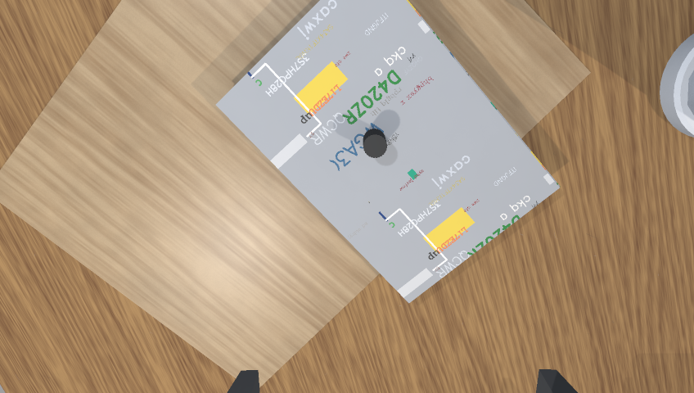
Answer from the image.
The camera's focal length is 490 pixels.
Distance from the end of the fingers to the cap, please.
255 mm
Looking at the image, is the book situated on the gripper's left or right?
Right
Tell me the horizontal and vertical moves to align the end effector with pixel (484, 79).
Right: 94 mm; up: 44 mm
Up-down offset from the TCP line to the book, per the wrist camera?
Up: 16 mm
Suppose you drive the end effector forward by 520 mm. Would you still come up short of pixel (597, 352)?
No
